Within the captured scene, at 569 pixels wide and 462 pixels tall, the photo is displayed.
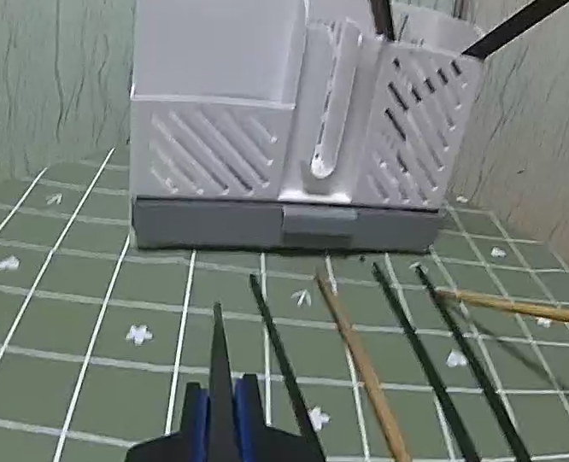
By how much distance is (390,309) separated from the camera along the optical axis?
345mm

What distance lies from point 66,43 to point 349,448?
0.699 metres

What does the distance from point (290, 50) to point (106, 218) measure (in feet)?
0.617

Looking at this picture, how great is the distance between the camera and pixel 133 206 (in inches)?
13.35

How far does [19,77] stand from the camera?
2.362 ft

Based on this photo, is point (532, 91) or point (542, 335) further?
point (532, 91)

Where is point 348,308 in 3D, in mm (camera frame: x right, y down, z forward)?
(42, 50, 339)

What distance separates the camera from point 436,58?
0.334 m

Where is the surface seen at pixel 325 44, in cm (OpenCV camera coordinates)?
(2.8, -11.8, 32.0)

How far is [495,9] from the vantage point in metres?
0.697

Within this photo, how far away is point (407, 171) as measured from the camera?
0.381 metres

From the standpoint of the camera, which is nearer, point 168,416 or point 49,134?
point 168,416

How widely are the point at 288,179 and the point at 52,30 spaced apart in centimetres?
54.1

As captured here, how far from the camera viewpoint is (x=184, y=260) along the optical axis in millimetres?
354

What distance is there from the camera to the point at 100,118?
0.764 metres

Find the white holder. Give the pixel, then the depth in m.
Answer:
(293, 132), 0.348 m

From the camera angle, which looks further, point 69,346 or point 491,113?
point 491,113

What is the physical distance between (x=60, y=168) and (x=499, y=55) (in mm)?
643
